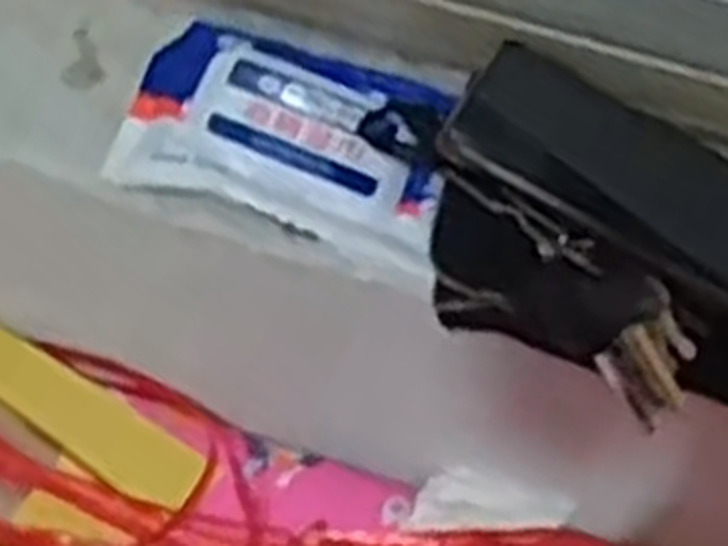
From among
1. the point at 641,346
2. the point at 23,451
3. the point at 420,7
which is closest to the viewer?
the point at 641,346

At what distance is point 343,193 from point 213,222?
5.8cm

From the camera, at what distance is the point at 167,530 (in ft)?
2.402

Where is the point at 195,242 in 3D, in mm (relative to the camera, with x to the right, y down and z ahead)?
(-75, -14, 702)

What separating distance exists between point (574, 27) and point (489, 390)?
0.157m

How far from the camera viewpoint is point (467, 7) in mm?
676

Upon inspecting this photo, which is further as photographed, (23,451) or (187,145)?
(23,451)

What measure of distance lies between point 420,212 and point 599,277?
9.0 centimetres

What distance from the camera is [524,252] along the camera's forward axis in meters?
0.646

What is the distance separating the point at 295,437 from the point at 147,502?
87mm

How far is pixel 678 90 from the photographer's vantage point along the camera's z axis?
0.668m

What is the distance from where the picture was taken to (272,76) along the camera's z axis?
0.701 m

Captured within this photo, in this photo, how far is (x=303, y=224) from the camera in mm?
666

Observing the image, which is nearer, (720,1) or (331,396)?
(720,1)

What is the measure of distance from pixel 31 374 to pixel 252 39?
0.670 ft

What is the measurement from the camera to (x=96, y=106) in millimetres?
721

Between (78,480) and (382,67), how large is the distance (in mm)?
241

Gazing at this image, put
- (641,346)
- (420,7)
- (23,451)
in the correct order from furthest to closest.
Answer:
(23,451)
(420,7)
(641,346)

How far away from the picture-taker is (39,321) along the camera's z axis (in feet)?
2.601

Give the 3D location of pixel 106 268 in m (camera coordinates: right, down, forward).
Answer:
(-0.121, -0.002, 0.740)

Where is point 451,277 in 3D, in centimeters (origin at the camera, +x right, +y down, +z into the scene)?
(3.6, 0.2, 65.4)

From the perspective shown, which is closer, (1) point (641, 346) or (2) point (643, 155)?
(1) point (641, 346)

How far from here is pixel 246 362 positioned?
29.77 inches
